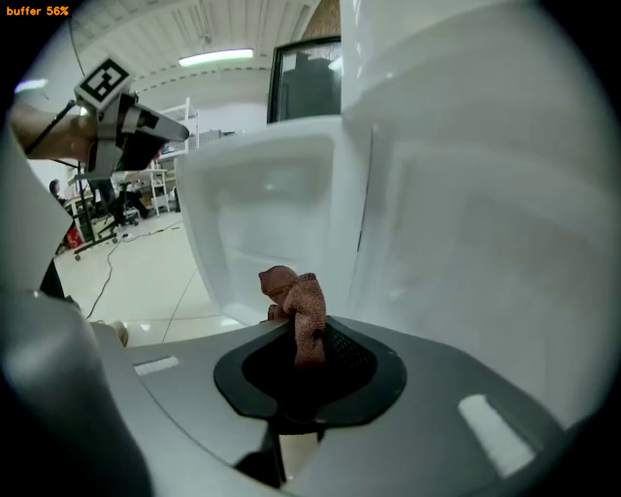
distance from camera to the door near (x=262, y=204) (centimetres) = 19.9
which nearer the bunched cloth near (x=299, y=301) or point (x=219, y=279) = bunched cloth near (x=299, y=301)
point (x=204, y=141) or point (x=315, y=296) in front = point (x=315, y=296)
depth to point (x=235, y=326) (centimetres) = 33.4
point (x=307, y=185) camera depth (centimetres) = 16.5
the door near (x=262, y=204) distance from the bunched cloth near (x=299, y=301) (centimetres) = 15.7
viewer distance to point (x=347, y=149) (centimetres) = 11.1
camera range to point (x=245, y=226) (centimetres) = 22.8
